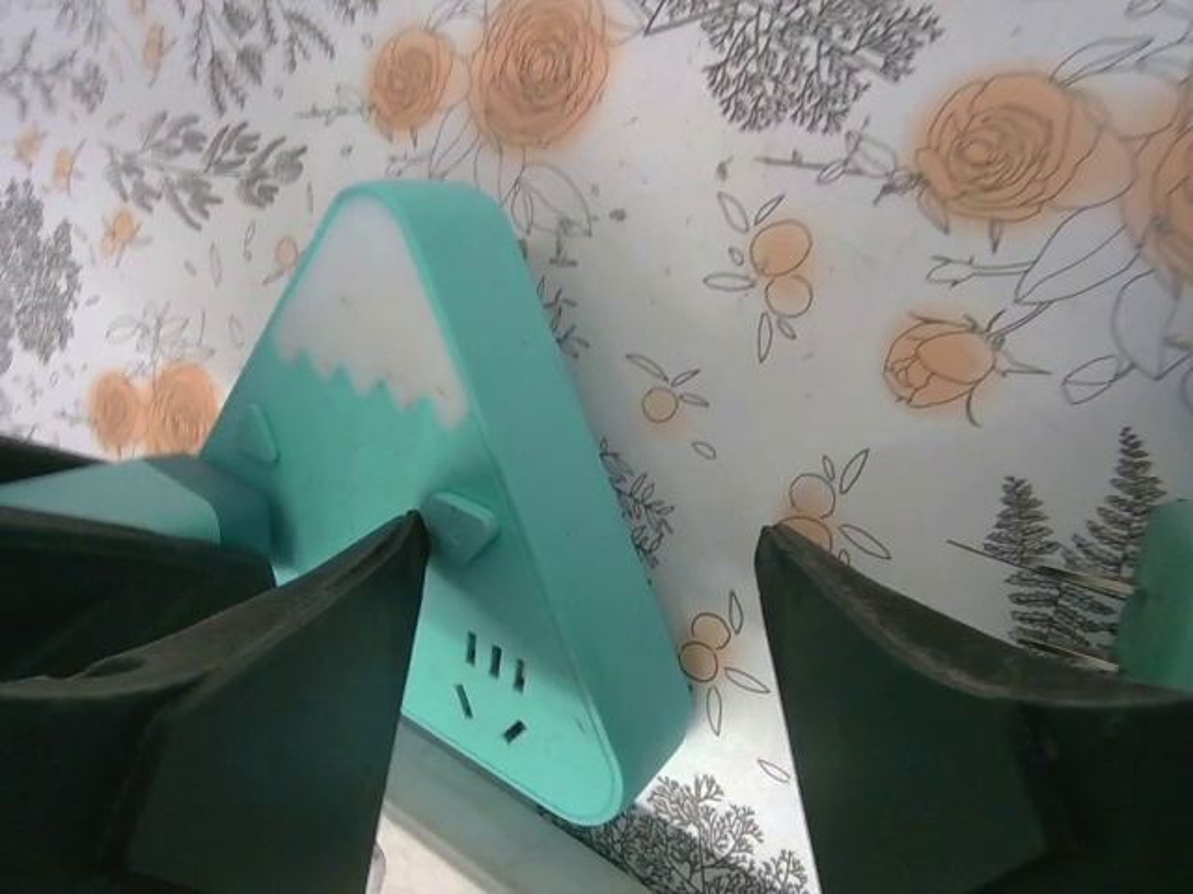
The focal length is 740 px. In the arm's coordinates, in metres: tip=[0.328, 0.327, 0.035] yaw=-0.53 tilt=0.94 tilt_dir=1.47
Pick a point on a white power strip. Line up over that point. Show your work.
White power strip: pixel (453, 833)
Spot straight below the gripper: (591, 538)
Error right in the image: about -0.036 m
Error up in the image: about -0.073 m
Image right, in the arm's axes = (cos(yaw), sin(yaw)) = (cos(-0.53), sin(-0.53)) = (0.863, -0.506)
Image up, in the arm's axes = (-sin(yaw), cos(yaw)) = (0.506, 0.863)
Move = error right * image right + error up * image up = -0.036 * (0.863, -0.506) + (-0.073) * (0.506, 0.863) = (-0.068, -0.045) m
Target = tip + move = (0.328, 0.327) + (-0.068, -0.045) = (0.260, 0.282) m
Distance to move = sqrt((-0.068)^2 + (-0.045)^2) = 0.082 m
Lined up already (within 0.02 m)? 0.082 >= 0.02, so no
